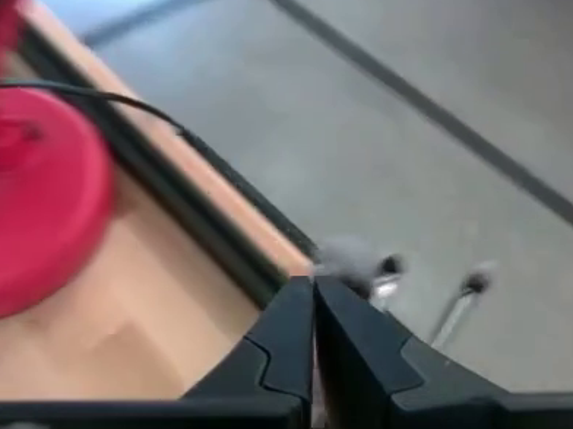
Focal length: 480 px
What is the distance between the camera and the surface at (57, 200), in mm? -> Approximately 248 mm
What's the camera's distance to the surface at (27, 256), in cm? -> Approximately 23.2 cm
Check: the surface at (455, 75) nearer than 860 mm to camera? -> No
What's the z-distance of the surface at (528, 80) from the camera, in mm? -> Approximately 1672 mm
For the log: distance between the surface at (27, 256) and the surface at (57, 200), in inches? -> Approximately 1.3 in
